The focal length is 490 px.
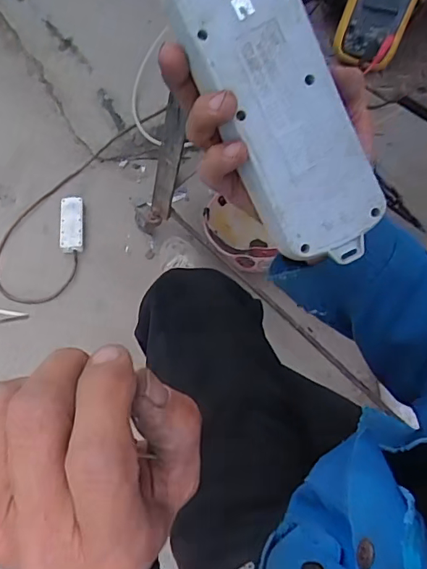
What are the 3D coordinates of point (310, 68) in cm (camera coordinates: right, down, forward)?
(5.9, -13.1, 29.8)

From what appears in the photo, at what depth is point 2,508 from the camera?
173 mm

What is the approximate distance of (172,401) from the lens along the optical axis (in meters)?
0.201

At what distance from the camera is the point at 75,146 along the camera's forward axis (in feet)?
5.005

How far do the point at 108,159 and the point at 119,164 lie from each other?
0.045 meters

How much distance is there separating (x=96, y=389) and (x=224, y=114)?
0.183 meters

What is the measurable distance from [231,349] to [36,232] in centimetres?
91.1

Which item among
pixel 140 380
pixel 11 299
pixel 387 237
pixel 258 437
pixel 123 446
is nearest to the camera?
pixel 123 446

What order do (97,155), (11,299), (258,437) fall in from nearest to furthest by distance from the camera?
1. (258,437)
2. (11,299)
3. (97,155)

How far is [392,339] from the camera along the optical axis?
415 mm

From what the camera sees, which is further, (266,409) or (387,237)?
(266,409)

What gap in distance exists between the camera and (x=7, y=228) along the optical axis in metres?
1.403

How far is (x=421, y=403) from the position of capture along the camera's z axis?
1.403ft

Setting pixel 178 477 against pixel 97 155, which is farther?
pixel 97 155

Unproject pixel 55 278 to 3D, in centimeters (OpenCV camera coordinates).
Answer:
(-43.9, -1.5, 135.9)

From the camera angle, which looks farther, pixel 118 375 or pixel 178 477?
pixel 178 477

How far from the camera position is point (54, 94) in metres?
1.605

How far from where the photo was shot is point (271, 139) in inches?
11.82

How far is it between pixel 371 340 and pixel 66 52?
1.601m

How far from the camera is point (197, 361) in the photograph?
0.594 meters

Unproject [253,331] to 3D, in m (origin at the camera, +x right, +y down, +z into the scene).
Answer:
(0.051, 0.060, 0.640)

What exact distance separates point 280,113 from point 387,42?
500 mm

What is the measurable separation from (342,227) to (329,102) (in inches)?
3.04
